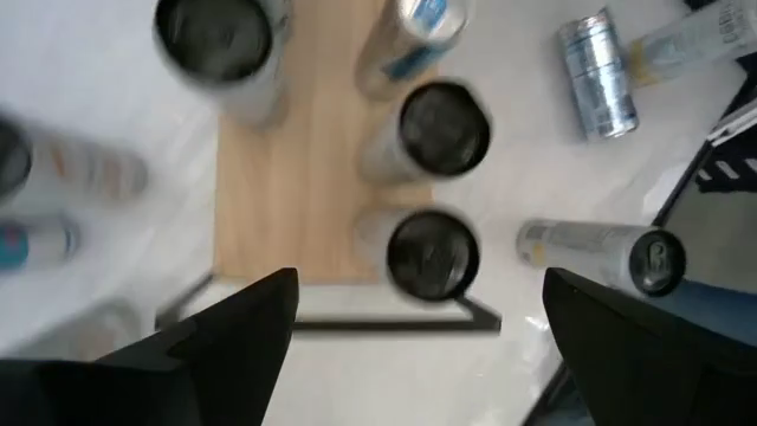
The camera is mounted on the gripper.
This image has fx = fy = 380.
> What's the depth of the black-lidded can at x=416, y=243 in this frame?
It's roughly 8.2 in from the lens.
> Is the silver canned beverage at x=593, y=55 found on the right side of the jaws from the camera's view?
Yes
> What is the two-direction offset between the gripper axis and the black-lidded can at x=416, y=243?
Shift 0.3 in right and 1.2 in down.
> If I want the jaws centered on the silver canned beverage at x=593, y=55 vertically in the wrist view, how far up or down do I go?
I'd say 3.1 in up.
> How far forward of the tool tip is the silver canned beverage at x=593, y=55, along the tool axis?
That'd be 13.5 in.
